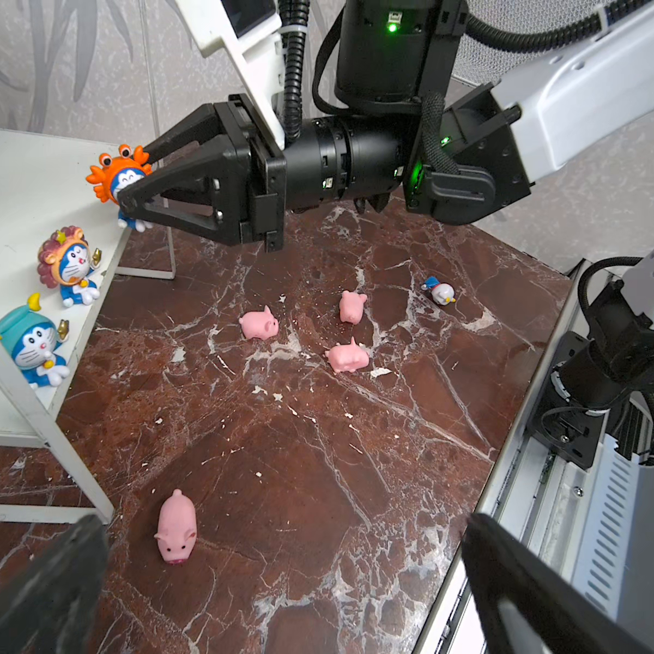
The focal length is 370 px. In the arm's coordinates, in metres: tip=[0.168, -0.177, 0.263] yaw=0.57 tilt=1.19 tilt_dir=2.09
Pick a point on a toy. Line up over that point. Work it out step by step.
Toy: pixel (176, 525)
Spot straight below the gripper: (240, 626)
Offset right in the image ≈ -0.058 m
Offset up in the image ≈ 0.060 m
Image right, in the arm's axes = (cos(yaw), sin(yaw)) = (cos(0.57), sin(0.57)) = (0.842, 0.540)
Image up, in the arm's axes = (-sin(yaw), cos(yaw)) = (-0.540, 0.842)
Move = offset right * image right + offset up * image up = -0.058 * (0.842, 0.540) + 0.060 * (-0.540, 0.842) = (-0.081, 0.019) m
Goal = tip + move = (0.168, -0.177) + (-0.081, 0.019) = (0.087, -0.158) m
Length of the move = sqrt((-0.081)^2 + 0.019^2) = 0.083 m
Lined up already (within 0.02 m)? 0.083 >= 0.02, so no
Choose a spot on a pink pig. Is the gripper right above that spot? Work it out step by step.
Pink pig: pixel (260, 325)
Spot straight below the gripper: (240, 626)
Offset right in the image ≈ 0.003 m
Offset up in the image ≈ 0.270 m
Image right, in the arm's axes = (cos(yaw), sin(yaw)) = (cos(0.57), sin(0.57)) = (0.842, 0.540)
Image up, in the arm's axes = (-sin(yaw), cos(yaw)) = (-0.540, 0.842)
Move = offset right * image right + offset up * image up = 0.003 * (0.842, 0.540) + 0.270 * (-0.540, 0.842) = (-0.143, 0.229) m
Goal = tip + move = (0.168, -0.177) + (-0.143, 0.229) = (0.025, 0.052) m
Length of the move = sqrt((-0.143)^2 + 0.229^2) = 0.270 m
Lined up (within 0.02 m)? 0.270 >= 0.02, so no
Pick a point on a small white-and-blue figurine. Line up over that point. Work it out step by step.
Small white-and-blue figurine: pixel (31, 337)
Spot straight below the gripper: (240, 626)
Offset right in the image ≈ -0.122 m
Offset up in the image ≈ 0.096 m
Image right, in the arm's axes = (cos(yaw), sin(yaw)) = (cos(0.57), sin(0.57)) = (0.842, 0.540)
Image up, in the arm's axes = (-sin(yaw), cos(yaw)) = (-0.540, 0.842)
Move = offset right * image right + offset up * image up = -0.122 * (0.842, 0.540) + 0.096 * (-0.540, 0.842) = (-0.155, 0.015) m
Goal = tip + move = (0.168, -0.177) + (-0.155, 0.015) = (0.013, -0.162) m
Length of the move = sqrt((-0.155)^2 + 0.015^2) = 0.156 m
Lined up already (within 0.02 m)? 0.156 >= 0.02, so no
